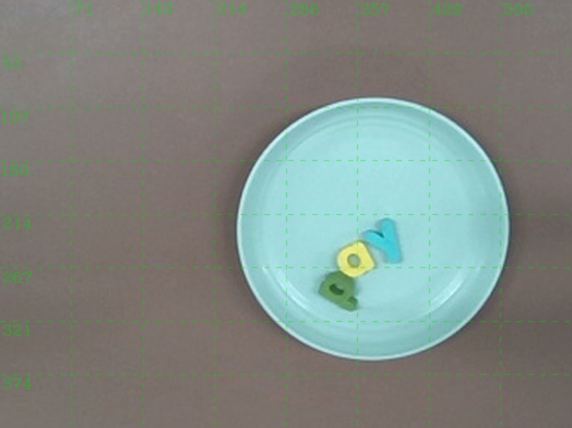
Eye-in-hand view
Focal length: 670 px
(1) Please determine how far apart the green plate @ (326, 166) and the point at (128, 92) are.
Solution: roughly 160 mm
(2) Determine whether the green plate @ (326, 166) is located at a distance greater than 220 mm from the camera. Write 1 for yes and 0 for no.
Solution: 1
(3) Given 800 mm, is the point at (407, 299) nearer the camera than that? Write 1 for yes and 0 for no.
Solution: 1
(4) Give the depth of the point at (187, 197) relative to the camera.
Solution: The camera is 525 mm from the point at (187, 197).
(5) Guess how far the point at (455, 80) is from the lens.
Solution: 488 mm.
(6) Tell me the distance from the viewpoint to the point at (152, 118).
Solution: The camera is 514 mm from the point at (152, 118).
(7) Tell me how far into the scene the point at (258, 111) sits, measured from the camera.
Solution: 506 mm.
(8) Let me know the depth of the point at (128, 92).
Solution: About 512 mm.
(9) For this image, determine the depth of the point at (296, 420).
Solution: I'd estimate 557 mm.
